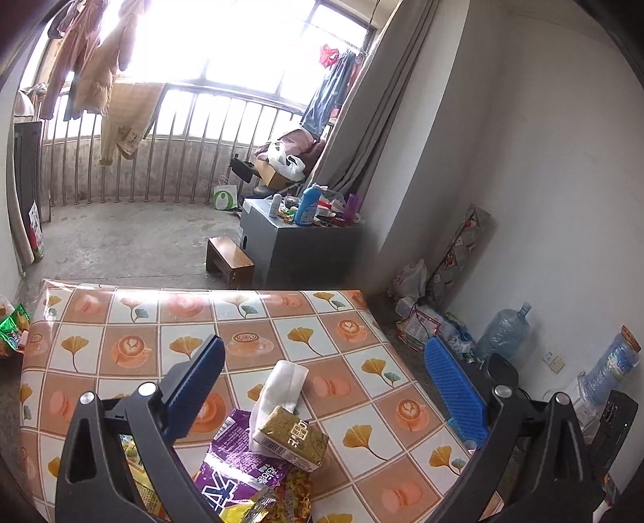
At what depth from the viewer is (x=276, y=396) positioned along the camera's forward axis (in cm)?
29.0

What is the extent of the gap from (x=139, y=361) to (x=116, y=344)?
1.98 inches

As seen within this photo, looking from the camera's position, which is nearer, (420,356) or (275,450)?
(275,450)

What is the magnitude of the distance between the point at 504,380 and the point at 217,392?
49.11 inches

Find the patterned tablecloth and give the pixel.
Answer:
[282,322]

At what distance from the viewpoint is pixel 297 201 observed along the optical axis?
1244 millimetres

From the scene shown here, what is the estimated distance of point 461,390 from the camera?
0.234 feet

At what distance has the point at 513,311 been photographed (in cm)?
111.0

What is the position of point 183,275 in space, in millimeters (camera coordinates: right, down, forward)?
(-721, 30, 1142)

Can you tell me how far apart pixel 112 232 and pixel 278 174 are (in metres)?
1.219

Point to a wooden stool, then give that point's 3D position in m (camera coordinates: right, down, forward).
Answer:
[230,262], at (-0.417, -0.036, 1.068)

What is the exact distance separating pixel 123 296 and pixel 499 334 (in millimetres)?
1609

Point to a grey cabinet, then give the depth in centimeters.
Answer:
[298, 246], 112.1 centimeters

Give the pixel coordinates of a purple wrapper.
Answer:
(234, 475)

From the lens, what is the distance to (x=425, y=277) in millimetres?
1512

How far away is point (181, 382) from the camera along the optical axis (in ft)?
0.226

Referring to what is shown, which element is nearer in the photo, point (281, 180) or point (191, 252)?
point (191, 252)

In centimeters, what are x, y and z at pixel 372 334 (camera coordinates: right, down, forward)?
(10.0, 13.0, 47.8)

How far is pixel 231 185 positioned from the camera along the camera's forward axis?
6.767 feet

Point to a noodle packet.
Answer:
(294, 499)

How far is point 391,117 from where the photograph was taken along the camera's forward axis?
123.3 cm

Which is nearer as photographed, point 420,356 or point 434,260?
point 420,356

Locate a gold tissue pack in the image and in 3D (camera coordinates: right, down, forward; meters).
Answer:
(292,441), at (-0.031, 0.178, 0.212)
